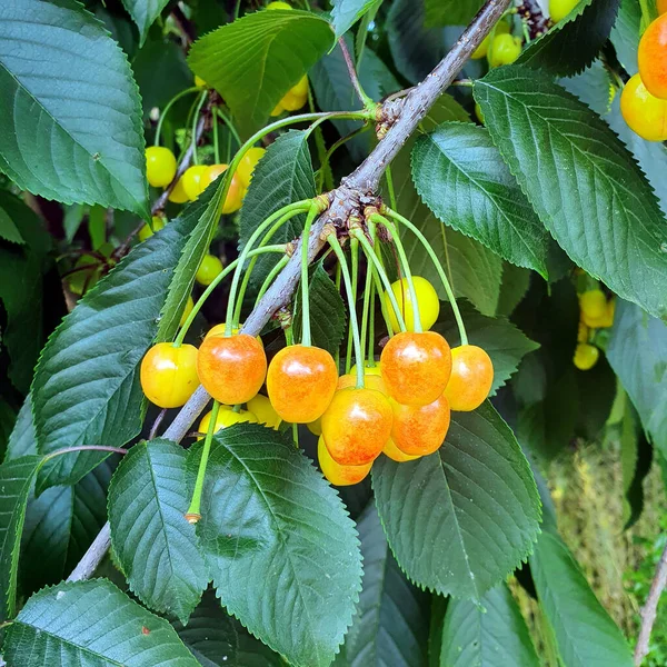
true distance the cherry stem at (351, 307) to the background leaf at (461, 507) (centimetres)	10
straight-line distance the orange cherry at (301, 382) to the small unripe cherry at (357, 426) (centimetres)	2
nearer the camera, the small unripe cherry at (357, 426) or the background leaf at (461, 507)	small unripe cherry
the green leaf at (103, 356) vs the cherry stem at (351, 307) closest	cherry stem
nearer to lens (the orange cherry at (301, 382) / the twig at (650, 609))	orange cherry
the spot at pixel (220, 570) z distance from camera (centimetres)	28
the spot at pixel (524, 530) distance from lens (centimetres)	33
farther of the spot at pixel (37, 257) and the spot at pixel (507, 473)	spot at pixel (37, 257)
